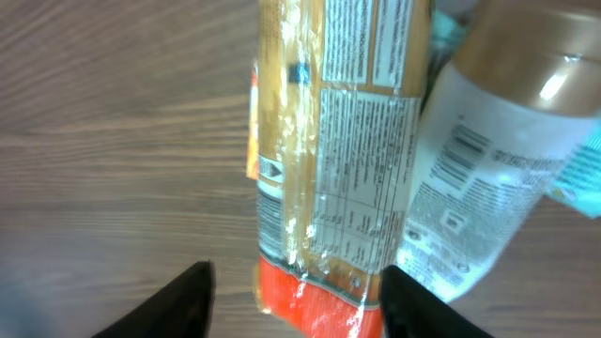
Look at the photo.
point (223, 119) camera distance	8 in
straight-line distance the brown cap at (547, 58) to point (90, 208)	14 in
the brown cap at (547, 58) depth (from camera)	3 in
